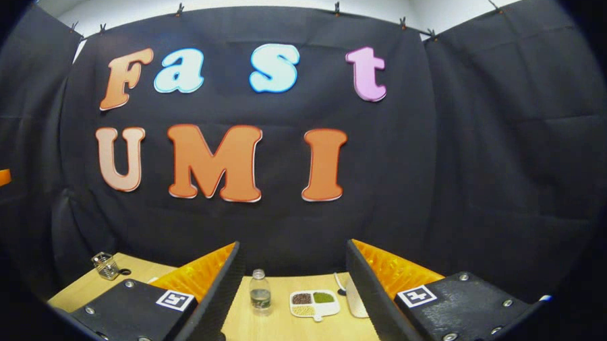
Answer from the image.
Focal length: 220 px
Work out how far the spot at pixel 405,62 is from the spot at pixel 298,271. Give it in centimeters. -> 117.8 centimeters.
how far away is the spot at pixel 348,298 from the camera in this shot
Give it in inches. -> 23.0 inches.
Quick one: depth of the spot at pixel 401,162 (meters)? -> 0.853 meters.
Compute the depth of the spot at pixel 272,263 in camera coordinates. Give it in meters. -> 0.807 meters.
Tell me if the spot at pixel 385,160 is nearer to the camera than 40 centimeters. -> Nope.
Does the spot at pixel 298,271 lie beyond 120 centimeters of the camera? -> Nope.
